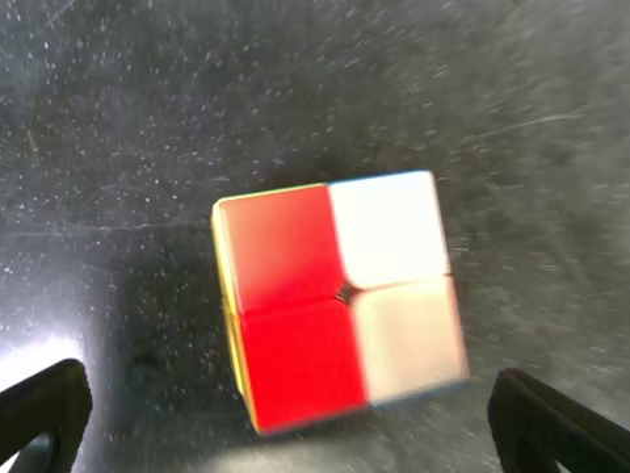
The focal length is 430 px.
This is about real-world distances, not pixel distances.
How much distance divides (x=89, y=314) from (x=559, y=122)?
191 millimetres

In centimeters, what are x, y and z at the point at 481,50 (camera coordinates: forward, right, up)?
(17.5, 6.6, 7.4)

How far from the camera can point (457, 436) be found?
0.516 feet

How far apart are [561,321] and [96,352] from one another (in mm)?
170

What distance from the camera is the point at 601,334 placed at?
17.8cm

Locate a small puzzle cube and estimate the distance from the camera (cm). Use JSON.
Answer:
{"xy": [331, 305], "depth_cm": 11.3}

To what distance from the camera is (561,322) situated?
0.568 ft

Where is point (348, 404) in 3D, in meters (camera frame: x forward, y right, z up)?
(0.113, 0.009, -0.044)

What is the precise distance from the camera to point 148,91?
0.458 ft

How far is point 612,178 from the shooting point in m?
0.19

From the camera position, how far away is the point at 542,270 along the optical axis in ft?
0.57

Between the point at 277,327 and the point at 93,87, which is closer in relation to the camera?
the point at 277,327

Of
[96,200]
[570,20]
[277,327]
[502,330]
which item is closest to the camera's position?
[277,327]

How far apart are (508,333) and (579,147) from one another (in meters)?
0.08

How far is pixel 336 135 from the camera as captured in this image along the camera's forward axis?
0.15 meters

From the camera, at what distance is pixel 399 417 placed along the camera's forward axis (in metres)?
0.15

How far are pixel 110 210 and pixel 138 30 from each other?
6.1cm

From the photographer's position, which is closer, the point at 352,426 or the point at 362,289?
the point at 362,289
